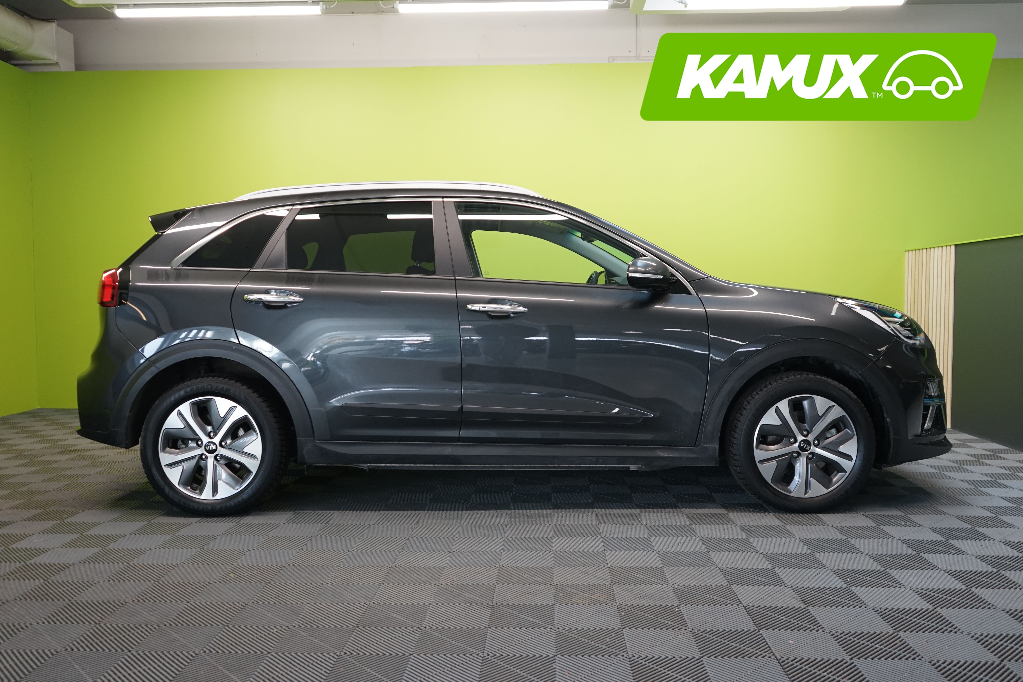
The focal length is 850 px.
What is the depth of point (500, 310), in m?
3.822
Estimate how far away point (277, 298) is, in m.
3.807
